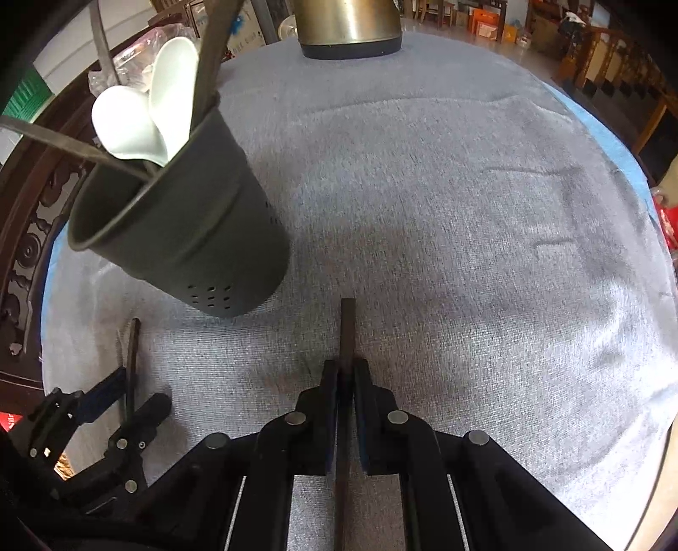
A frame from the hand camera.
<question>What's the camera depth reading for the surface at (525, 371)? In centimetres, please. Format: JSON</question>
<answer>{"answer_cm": 11.2}</answer>
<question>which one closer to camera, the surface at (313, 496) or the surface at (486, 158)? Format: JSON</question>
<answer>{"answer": "surface at (313, 496)"}</answer>
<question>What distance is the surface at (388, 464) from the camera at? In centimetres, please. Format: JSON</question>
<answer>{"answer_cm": 6.6}</answer>
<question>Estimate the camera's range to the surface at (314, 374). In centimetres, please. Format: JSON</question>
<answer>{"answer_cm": 12.6}</answer>
